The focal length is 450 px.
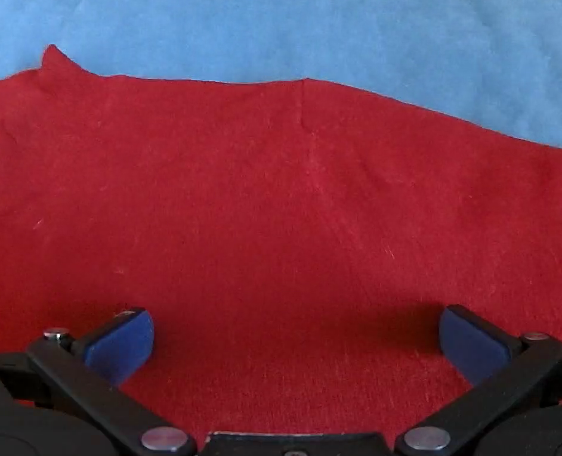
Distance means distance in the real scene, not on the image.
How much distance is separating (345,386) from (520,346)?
0.052 metres

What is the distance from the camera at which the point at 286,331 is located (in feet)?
0.425

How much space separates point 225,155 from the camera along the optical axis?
0.532ft

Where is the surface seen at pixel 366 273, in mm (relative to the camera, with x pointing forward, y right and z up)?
(137, 27, -14)

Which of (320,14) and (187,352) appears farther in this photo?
(320,14)

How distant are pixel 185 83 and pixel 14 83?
0.101 metres

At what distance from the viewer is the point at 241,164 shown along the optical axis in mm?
160

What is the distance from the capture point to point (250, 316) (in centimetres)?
13.2

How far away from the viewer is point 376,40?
20.3cm

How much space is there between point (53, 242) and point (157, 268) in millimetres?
44

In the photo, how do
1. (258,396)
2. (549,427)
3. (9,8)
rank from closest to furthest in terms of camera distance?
(549,427)
(258,396)
(9,8)

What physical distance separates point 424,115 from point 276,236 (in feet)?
0.265

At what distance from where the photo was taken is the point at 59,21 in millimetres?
227

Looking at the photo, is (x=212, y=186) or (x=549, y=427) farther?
(x=212, y=186)

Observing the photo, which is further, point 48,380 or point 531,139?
point 531,139

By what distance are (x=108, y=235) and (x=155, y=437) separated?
0.324 feet

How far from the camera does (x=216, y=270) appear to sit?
0.140 meters

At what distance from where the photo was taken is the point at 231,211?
15.0cm

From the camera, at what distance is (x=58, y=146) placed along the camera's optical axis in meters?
0.169

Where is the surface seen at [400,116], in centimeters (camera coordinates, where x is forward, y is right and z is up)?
(16.9, 4.8, 4.4)

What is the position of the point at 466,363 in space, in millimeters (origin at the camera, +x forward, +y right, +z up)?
(109, 50, -37)

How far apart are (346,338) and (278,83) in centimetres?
10.9

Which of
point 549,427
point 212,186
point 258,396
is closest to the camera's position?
point 549,427
